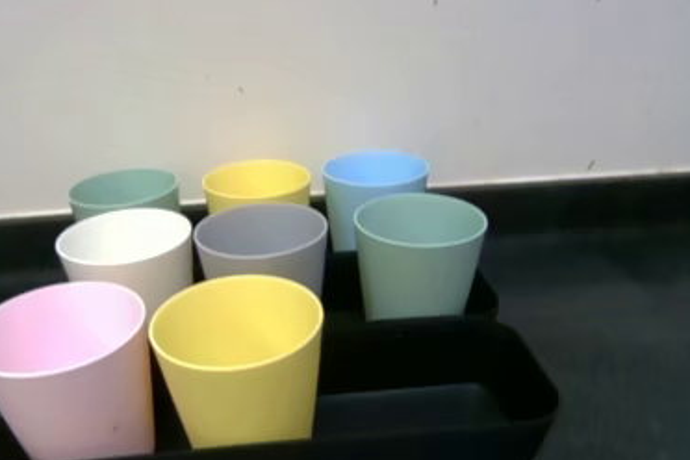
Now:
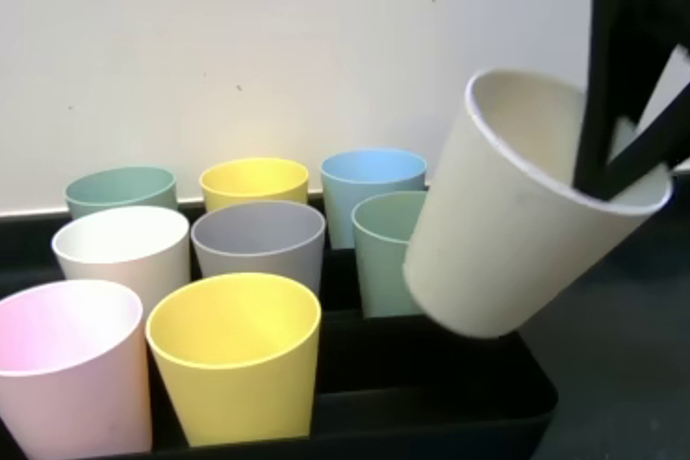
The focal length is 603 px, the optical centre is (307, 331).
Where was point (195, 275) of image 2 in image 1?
[198, 277]
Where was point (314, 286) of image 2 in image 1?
[316, 288]
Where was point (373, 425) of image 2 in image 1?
[375, 427]
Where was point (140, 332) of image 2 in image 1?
[142, 334]
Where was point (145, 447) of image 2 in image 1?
[148, 449]
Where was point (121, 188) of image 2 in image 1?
[124, 190]
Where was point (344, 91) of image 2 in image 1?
[345, 94]
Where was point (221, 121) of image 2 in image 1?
[223, 123]
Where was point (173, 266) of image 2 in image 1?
[176, 268]
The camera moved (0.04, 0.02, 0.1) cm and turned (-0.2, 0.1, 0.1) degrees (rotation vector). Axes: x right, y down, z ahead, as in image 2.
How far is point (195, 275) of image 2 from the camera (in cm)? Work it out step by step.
Match in image 1: (198, 277)
Lens distortion: small
With the camera's turn undone = (198, 277) rotated by (0.2, -0.1, -0.1) degrees = (197, 275)
Parallax in x = 197 - 195 = 2 px, too small to triangulate
Estimated depth ≈ 36.5 cm
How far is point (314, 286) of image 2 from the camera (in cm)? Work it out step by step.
Match in image 1: (316, 288)
Lens distortion: small
With the camera's turn undone = (316, 288) rotated by (0.2, -0.1, -0.1) degrees = (315, 286)
Parallax in x = 315 - 314 = 1 px, too small to triangulate
Estimated depth ≈ 34.5 cm
